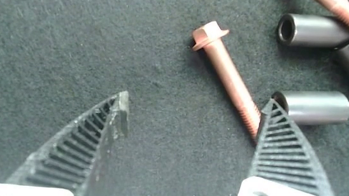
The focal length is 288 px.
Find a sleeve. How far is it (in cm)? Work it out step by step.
Pixel: (315, 106)
Opposite edges: (311, 91), (311, 124)
Size in pixels = 124 - 91 = 33 px
Physical size ~ 1.7 cm
Depth = focal length * physical size / size in pixels = 288 * 1.7 / 33 = 14.8 cm
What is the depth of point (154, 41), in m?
0.160
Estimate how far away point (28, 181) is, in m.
0.081
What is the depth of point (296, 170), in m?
0.084
